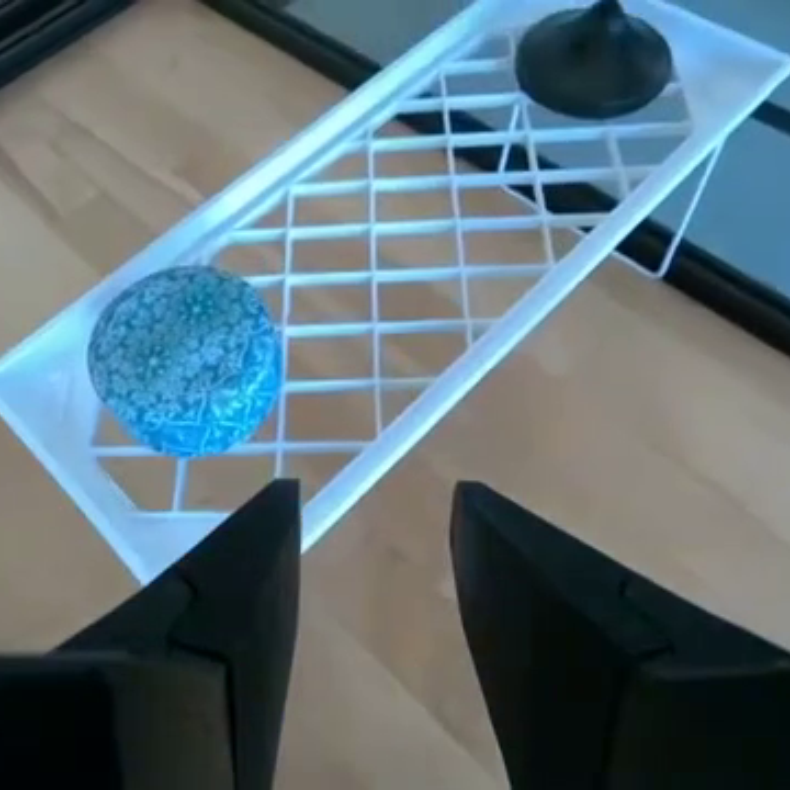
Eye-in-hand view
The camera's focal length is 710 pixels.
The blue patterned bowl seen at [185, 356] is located 0.134m from the end effector's fingertips.
